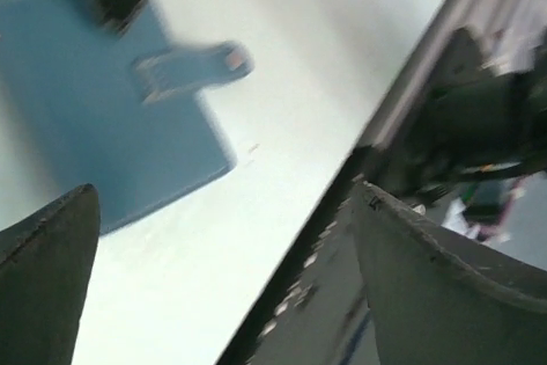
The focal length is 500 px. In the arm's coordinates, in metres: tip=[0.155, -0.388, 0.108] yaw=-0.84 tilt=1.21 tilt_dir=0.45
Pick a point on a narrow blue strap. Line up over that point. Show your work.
Narrow blue strap: at (175, 73)
Where the gripper would land: (131, 211)
Offset right in the picture ~ 0.019 m
Offset up in the picture ~ 0.063 m
Picture right, in the arm's axes = (cos(yaw), sin(yaw)) = (cos(-0.84), sin(-0.84)) = (0.667, -0.745)
Picture up, in the arm's axes = (-sin(yaw), cos(yaw)) = (0.745, 0.667)
Move = offset right * picture right + offset up * picture up = 0.019 * (0.667, -0.745) + 0.063 * (0.745, 0.667) = (0.060, 0.028) m
New position = tip + move = (0.155, -0.388) + (0.060, 0.028) = (0.215, -0.360) m
Length of the move = sqrt(0.060**2 + 0.028**2) = 0.066 m
Lined up to begin with (within 0.02 m)? 0.066 >= 0.02, so no
